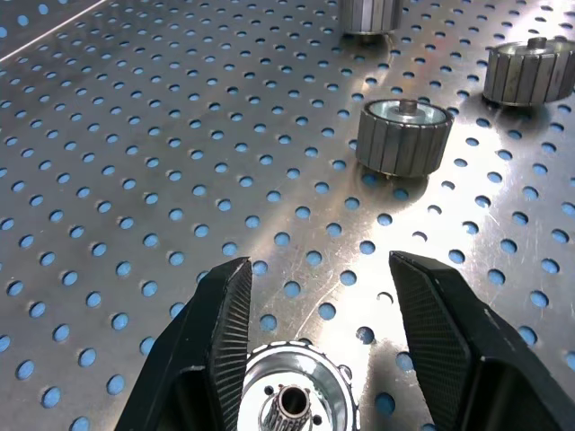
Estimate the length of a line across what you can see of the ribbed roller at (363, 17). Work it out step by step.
Physical span ≈ 3.6 cm
Edges: (339, 17), (400, 17)
Span in the image = 400 - 339 = 61 px
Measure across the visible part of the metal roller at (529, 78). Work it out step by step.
Physical span ≈ 3.1 cm
Edges: (529, 39), (529, 105)
Span in the image = 105 - 39 = 66 px
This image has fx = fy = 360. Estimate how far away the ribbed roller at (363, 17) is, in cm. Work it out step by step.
Distance = focal length × physical span / span in the image = 360 × 3.6 / 61 = 21.2 cm
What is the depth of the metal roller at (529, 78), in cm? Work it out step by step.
Distance = focal length × physical span / span in the image = 360 × 3.1 / 66 = 16.9 cm
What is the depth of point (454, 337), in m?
0.067
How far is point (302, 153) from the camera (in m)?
0.167
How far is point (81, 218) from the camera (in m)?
0.153
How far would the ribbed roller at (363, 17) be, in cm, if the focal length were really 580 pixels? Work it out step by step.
Distance = focal length × physical span / span in the image = 580 × 3.6 / 61 = 34.2 cm
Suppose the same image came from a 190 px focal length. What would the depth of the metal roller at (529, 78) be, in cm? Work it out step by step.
Distance = focal length × physical span / span in the image = 190 × 3.1 / 66 = 8.9 cm
